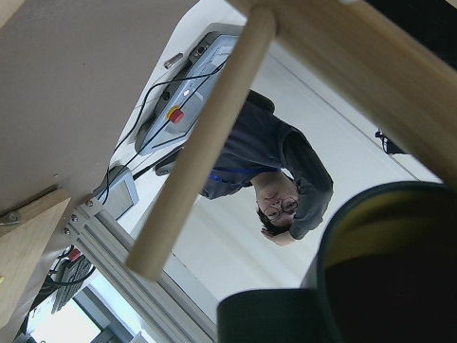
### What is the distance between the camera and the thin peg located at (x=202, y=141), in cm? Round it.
12 cm

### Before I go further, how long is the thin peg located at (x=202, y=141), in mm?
79 mm

